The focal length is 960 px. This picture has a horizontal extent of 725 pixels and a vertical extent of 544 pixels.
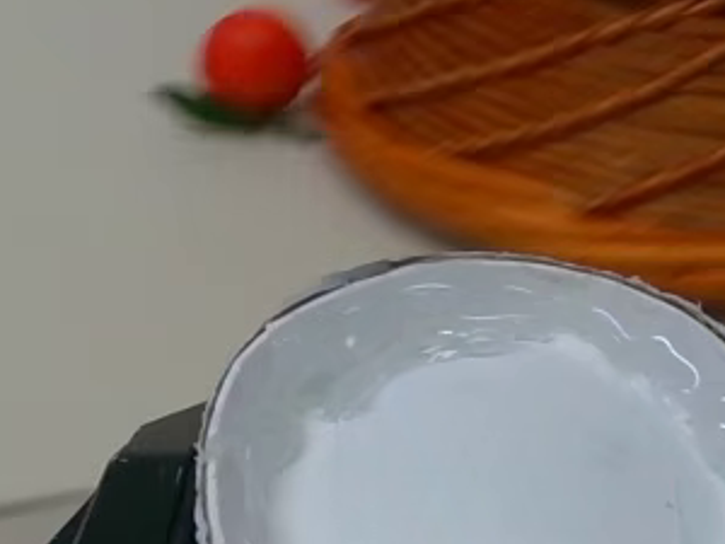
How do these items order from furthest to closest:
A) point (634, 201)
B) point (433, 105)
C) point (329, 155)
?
point (329, 155), point (433, 105), point (634, 201)

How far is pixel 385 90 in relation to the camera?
29.5 cm

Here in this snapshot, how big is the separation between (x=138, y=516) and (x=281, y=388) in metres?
0.015

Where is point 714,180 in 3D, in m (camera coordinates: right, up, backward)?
(0.087, 0.023, -0.233)

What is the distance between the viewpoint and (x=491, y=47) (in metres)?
0.269

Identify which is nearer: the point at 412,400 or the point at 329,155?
the point at 412,400

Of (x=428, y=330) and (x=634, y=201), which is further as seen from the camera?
(x=634, y=201)

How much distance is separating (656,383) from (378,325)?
2.4 cm

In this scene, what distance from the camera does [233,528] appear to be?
0.069 meters

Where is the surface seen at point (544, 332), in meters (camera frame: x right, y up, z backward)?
(0.016, -0.005, -0.082)

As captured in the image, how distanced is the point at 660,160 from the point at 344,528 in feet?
0.625

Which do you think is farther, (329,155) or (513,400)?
(329,155)

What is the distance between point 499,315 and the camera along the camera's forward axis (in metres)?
0.083

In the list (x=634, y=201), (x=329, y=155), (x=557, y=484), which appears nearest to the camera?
(x=557, y=484)

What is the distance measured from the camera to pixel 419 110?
28.4 centimetres

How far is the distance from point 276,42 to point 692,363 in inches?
10.74

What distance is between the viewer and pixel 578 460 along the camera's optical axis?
7.4 cm

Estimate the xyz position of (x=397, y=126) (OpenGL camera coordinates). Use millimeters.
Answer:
(11, 43, -291)

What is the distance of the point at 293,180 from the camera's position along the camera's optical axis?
0.318m

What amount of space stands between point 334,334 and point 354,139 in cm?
22.0

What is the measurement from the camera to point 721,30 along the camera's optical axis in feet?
0.773

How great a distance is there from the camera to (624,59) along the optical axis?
0.245 meters

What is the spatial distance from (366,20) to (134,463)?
0.854 ft
